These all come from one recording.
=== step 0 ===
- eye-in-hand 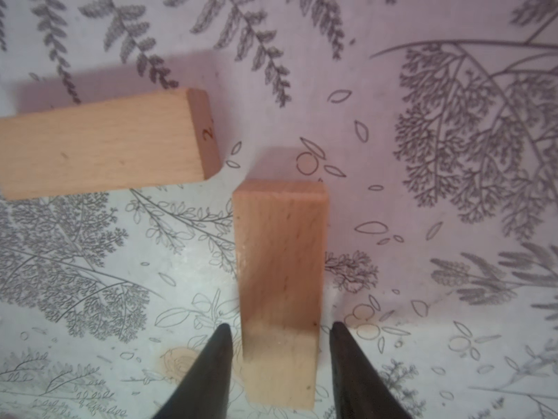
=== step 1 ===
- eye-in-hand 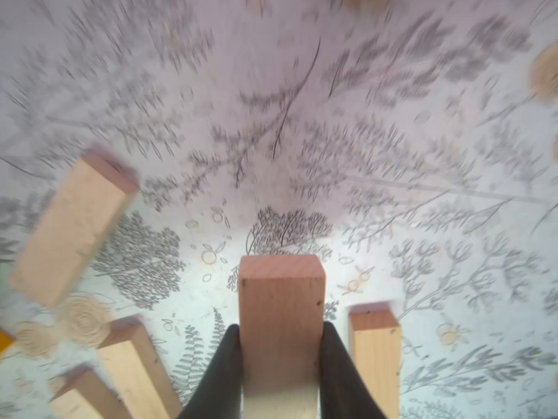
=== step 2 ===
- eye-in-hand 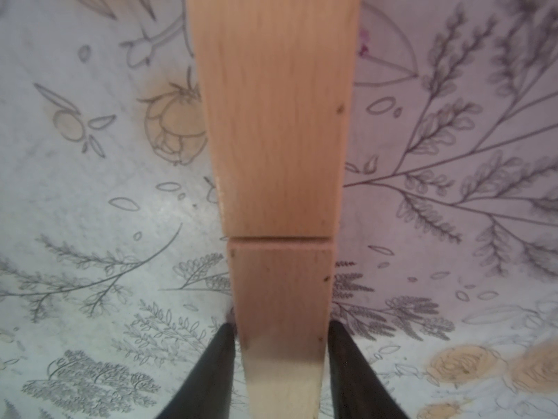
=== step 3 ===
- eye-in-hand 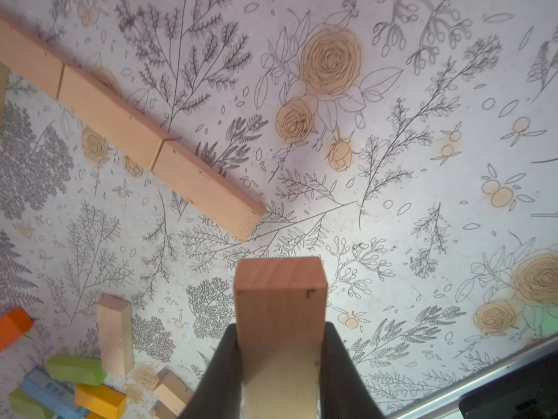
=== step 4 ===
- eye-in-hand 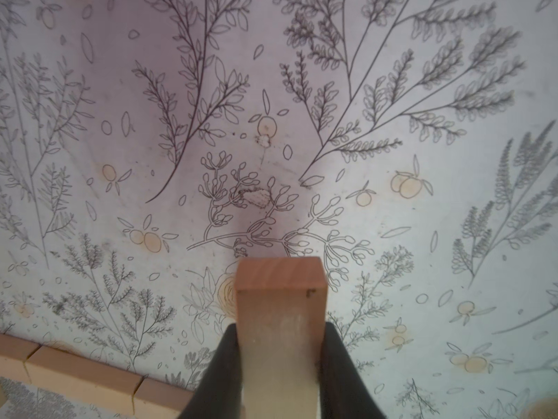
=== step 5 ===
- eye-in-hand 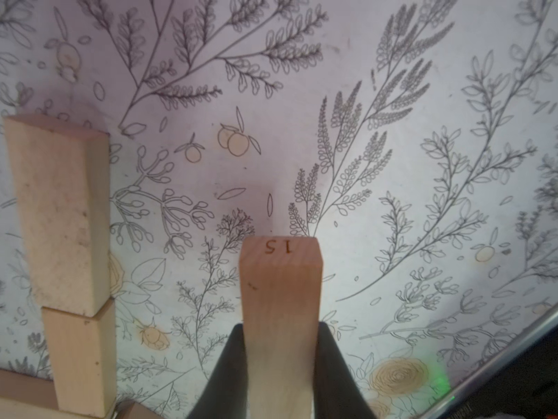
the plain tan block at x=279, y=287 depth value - 7.2 centimetres
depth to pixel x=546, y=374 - 12.7 centimetres
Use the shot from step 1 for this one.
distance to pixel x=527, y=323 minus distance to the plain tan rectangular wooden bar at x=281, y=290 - 9.3 centimetres
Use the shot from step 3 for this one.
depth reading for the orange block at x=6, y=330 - 28.6 centimetres
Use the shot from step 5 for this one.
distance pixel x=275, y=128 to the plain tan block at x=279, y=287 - 6.1 centimetres
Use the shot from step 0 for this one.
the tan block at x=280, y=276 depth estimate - 7.8 centimetres
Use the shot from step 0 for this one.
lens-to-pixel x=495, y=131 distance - 7.0 centimetres
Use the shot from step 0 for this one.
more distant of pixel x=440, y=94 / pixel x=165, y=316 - pixel x=165, y=316
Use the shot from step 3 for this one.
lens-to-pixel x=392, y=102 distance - 15.2 centimetres
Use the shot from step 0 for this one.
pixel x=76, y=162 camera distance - 7.3 centimetres
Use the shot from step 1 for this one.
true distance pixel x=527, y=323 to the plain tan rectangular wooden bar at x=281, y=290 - 20.4 centimetres
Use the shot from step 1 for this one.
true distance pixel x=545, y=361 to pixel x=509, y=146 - 15.6 centimetres
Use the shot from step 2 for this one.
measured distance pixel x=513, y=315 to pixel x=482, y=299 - 1.7 centimetres
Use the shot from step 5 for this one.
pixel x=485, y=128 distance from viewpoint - 9.8 centimetres
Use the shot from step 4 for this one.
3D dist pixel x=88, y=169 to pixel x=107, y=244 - 4.5 centimetres
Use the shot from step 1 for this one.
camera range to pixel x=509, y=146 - 13.7 centimetres
